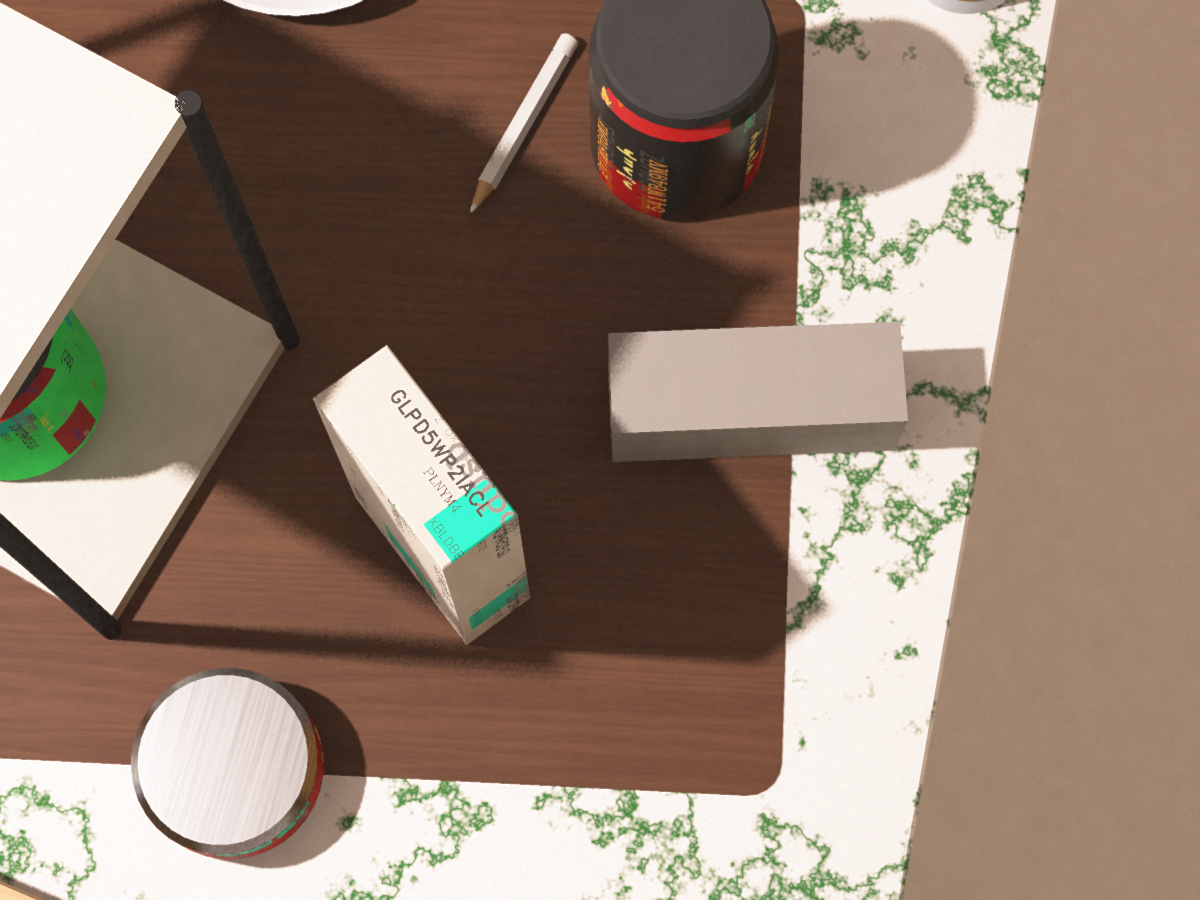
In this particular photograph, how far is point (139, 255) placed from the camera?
1186mm

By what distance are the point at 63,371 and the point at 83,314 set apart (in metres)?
0.103

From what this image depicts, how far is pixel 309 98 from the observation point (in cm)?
122.1

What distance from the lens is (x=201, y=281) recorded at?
119.7 centimetres

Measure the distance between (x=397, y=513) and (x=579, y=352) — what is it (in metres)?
0.219

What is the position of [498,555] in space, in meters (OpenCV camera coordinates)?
(-0.043, 0.044, 1.026)

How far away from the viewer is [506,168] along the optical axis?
1.206 m

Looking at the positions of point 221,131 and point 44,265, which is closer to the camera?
point 44,265

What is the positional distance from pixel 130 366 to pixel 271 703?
184mm

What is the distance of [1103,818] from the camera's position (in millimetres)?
1911

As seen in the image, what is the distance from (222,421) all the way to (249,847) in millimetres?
206

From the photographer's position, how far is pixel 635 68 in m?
1.084

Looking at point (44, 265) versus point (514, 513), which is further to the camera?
point (514, 513)

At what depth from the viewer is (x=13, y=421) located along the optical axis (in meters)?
1.071

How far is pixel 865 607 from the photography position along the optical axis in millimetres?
1157

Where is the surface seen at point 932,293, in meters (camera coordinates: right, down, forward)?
(0.163, -0.077, 1.196)

